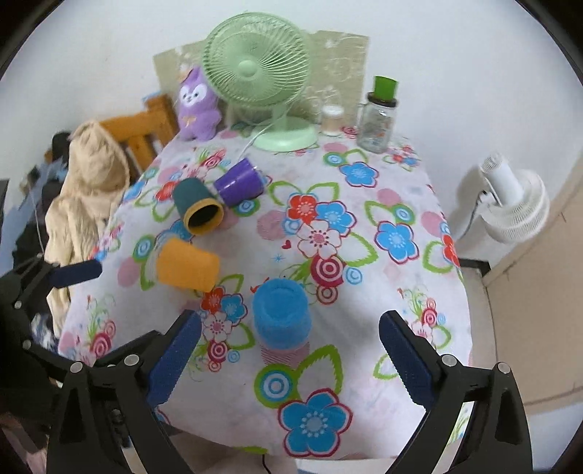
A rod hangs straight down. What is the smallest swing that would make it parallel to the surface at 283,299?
88 deg.
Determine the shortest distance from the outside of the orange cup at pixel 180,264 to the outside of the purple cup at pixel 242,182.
10.9cm.
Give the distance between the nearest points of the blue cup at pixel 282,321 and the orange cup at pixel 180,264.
8.3cm.
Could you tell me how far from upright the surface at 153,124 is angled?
0 deg.
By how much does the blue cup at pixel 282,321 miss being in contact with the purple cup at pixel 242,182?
18.7cm.
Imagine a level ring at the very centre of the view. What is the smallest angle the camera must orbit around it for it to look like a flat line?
53 deg.
